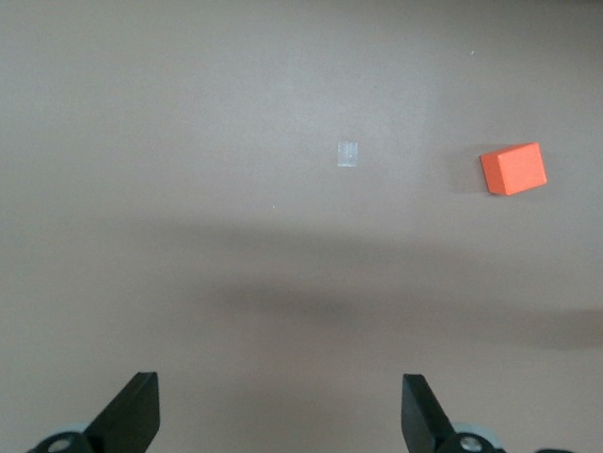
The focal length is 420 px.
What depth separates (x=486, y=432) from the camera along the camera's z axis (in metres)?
0.56

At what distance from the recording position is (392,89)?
0.50m

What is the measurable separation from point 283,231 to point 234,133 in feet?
0.45

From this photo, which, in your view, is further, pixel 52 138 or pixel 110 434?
pixel 52 138

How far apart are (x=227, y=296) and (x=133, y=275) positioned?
0.12 meters

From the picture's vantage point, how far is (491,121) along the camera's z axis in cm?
50.8

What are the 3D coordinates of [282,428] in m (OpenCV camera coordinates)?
(-0.026, 0.278, 0.565)

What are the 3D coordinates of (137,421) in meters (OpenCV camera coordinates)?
(-0.052, 0.062, 0.132)

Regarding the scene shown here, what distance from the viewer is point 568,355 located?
1.806 feet

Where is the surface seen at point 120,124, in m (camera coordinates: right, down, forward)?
(-0.223, -0.125, 0.510)

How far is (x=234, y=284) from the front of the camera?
538mm

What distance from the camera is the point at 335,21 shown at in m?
0.49

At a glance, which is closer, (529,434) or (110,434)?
(110,434)

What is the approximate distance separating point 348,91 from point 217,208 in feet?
0.71

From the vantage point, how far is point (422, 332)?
54.6cm

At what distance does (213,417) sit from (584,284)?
527 mm

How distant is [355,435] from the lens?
56.6 centimetres

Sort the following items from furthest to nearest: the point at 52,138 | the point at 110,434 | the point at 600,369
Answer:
the point at 600,369
the point at 52,138
the point at 110,434

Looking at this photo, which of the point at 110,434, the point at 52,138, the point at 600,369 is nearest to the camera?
the point at 110,434

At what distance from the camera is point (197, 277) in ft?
1.76

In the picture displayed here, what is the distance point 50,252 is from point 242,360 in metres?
0.28

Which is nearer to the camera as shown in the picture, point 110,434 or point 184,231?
point 110,434

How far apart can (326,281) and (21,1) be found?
49.7cm
